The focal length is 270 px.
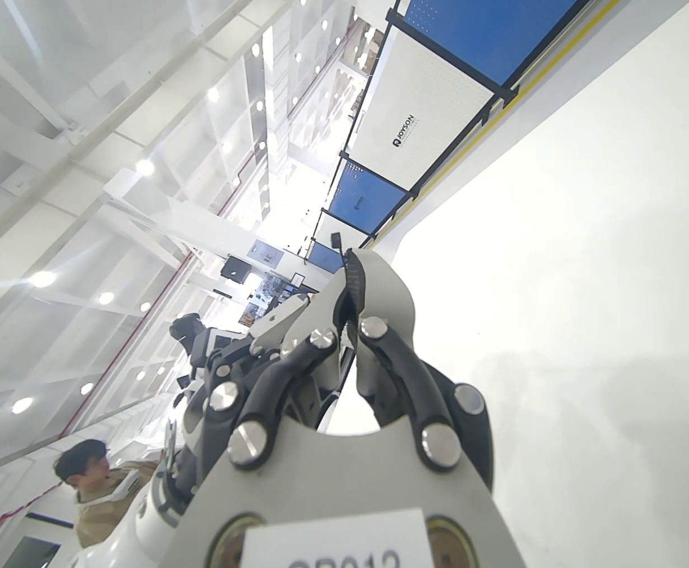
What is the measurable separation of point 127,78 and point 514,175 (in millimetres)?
6932

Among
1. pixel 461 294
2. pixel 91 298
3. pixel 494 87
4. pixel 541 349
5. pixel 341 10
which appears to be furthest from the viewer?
pixel 341 10

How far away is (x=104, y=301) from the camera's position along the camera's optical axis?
591.1 centimetres

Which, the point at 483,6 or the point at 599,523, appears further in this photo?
the point at 483,6

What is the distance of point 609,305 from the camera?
17.0 centimetres

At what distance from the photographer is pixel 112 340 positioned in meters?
6.558

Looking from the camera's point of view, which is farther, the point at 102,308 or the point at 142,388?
the point at 142,388

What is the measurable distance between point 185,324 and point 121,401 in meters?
8.041

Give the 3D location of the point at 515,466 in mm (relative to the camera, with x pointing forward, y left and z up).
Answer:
(187, -127, -133)

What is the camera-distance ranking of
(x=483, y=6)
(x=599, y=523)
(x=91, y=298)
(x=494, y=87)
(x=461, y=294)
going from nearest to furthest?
(x=599, y=523) → (x=461, y=294) → (x=483, y=6) → (x=494, y=87) → (x=91, y=298)

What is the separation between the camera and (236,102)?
6006 mm

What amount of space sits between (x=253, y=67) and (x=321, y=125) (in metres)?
2.180

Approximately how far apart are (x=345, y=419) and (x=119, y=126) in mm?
6491

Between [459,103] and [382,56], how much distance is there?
760mm

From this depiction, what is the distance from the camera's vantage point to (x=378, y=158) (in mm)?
2867

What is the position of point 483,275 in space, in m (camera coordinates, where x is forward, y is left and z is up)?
(0.306, -0.176, 0.013)

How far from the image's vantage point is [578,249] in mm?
206

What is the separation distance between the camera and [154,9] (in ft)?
13.824

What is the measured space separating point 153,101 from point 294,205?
3693 millimetres

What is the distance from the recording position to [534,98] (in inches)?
59.01

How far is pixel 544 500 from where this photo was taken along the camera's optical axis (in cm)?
16.3

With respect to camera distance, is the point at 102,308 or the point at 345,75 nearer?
the point at 102,308

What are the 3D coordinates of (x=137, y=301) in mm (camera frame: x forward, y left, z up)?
(6672, 5303, -419)
